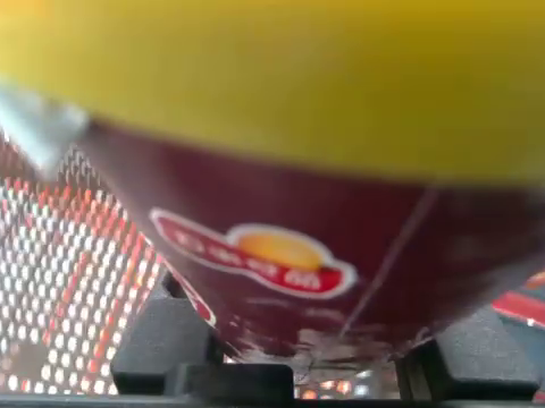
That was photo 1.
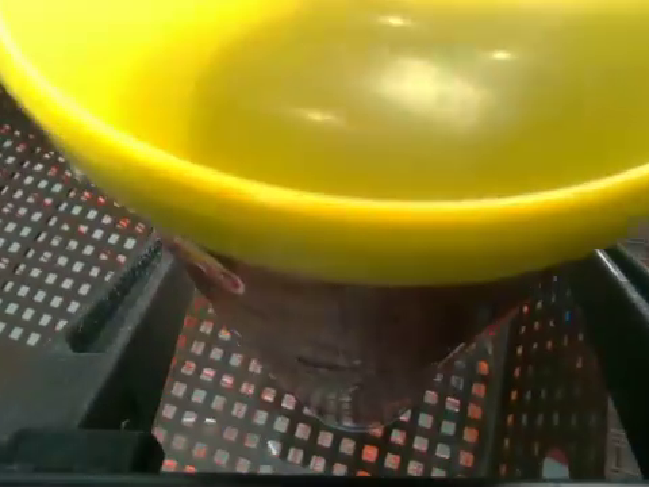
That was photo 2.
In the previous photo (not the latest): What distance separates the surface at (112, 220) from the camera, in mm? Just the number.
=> 315
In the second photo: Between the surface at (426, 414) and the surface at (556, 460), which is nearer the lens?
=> surface at (556, 460)
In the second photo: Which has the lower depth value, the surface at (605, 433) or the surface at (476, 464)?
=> surface at (605, 433)
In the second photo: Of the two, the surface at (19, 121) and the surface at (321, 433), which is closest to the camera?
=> surface at (321, 433)
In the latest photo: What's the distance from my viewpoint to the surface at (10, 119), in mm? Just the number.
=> 308
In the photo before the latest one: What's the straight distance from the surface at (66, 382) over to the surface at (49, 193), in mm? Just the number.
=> 169
